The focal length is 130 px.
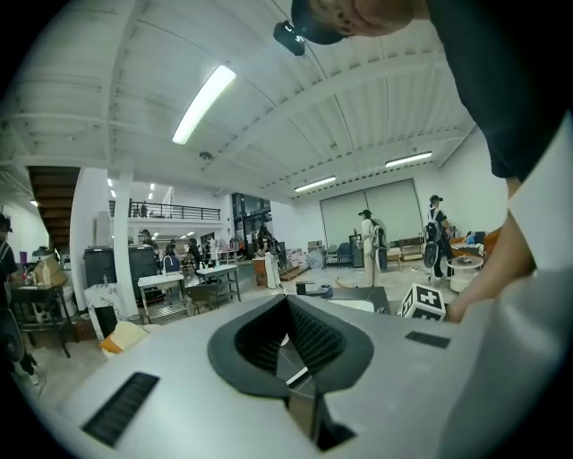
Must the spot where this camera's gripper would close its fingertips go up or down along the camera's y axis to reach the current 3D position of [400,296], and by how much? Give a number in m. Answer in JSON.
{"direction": "down", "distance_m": 1.060}

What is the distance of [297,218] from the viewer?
530.9 centimetres

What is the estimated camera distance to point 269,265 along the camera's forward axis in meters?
3.361

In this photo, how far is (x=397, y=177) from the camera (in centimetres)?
361.0

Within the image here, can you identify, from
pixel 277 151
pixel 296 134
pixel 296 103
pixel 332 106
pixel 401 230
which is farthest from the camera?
pixel 401 230

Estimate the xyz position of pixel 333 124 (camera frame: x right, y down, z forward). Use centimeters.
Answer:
(77.6, -172.6, 182.9)

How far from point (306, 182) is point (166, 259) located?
3.935 meters

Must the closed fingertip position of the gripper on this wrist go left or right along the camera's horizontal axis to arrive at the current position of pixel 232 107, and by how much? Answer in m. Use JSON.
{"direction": "left", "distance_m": 0.704}

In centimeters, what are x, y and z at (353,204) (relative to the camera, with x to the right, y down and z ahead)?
(239.0, -86.8, 450.6)

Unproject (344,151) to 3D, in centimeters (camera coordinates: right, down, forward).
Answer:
(127.9, -172.4, 261.2)

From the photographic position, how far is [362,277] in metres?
3.139

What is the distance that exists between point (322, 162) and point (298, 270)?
3.364 m

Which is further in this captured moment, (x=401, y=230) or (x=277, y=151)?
(x=401, y=230)

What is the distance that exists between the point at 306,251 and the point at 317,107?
4.419m

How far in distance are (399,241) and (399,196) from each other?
1518 millimetres

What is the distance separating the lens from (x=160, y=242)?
19.275 feet

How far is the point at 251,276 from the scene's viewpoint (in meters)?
4.350

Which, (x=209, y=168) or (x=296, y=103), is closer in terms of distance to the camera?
(x=296, y=103)

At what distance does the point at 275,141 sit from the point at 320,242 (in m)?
3.724

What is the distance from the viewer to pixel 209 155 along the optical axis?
1691mm

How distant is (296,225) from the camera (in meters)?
5.323

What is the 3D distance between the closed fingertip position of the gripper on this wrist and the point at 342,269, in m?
4.692

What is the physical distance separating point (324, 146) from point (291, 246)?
152.97 inches

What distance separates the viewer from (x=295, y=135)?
207.5 centimetres

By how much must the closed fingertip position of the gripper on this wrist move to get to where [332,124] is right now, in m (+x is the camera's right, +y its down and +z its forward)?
(0.751, -1.774, 1.717)

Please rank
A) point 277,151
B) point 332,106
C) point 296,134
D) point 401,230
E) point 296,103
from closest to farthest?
1. point 296,103
2. point 332,106
3. point 296,134
4. point 277,151
5. point 401,230

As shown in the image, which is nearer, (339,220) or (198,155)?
(198,155)
